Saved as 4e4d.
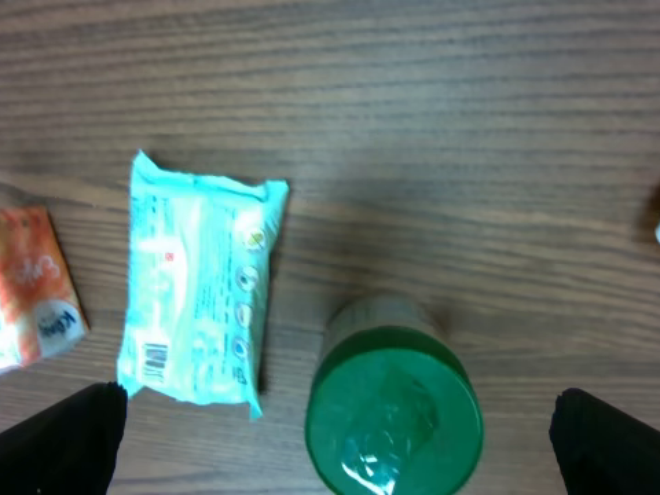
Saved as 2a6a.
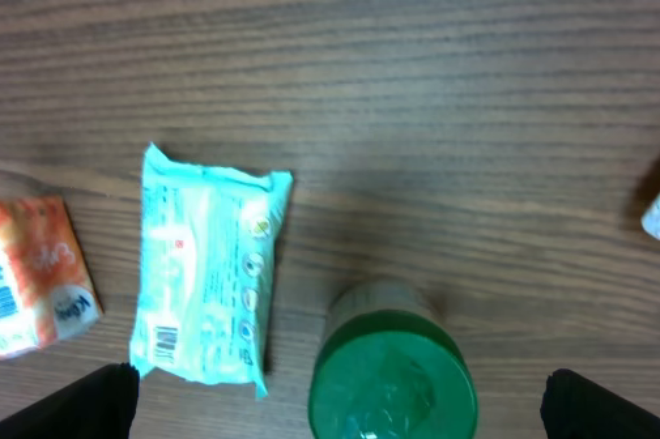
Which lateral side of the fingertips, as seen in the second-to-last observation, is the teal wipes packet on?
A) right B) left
B

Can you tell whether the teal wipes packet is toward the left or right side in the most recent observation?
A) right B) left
B

